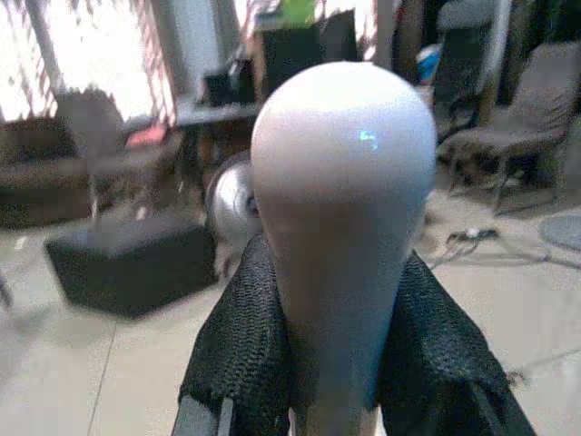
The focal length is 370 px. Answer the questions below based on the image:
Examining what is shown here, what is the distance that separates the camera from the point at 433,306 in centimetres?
6.6

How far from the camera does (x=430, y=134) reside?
0.066 meters

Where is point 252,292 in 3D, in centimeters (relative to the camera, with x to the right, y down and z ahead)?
(-0.7, 1.3, 6.6)

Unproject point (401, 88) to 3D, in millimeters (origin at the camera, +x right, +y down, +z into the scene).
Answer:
(19, -23, 65)

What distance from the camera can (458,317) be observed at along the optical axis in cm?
6.5

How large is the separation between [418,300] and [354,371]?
1.7 centimetres

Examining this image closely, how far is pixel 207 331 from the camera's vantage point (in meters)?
0.066

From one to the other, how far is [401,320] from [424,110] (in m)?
0.038

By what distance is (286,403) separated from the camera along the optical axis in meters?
0.063

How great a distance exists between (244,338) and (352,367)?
0.79 inches

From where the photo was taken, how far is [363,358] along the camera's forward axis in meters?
0.064

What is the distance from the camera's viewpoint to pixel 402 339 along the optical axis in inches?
2.58

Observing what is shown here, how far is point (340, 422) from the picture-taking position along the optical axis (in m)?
0.078

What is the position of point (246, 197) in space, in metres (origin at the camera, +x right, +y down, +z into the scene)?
(-0.170, -0.080, 1.374)

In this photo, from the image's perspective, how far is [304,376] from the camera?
6.7 cm
